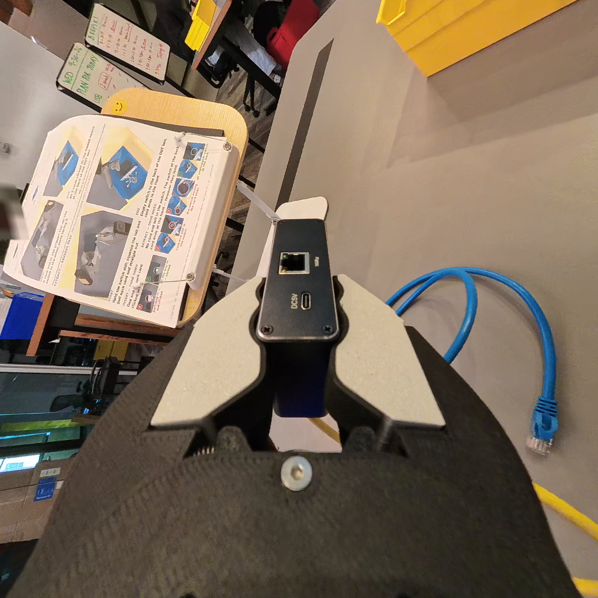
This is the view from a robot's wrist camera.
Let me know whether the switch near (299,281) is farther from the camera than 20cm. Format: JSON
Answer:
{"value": false}
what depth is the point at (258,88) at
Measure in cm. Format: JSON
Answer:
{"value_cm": 290.5}
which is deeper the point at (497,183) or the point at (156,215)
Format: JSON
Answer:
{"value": "point at (156,215)"}
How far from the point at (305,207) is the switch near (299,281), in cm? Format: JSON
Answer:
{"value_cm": 41.4}
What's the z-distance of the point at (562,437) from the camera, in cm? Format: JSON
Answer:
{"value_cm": 18.2}
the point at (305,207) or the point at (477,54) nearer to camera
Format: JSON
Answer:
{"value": "point at (477,54)"}
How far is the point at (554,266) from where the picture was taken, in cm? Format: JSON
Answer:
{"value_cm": 20.5}
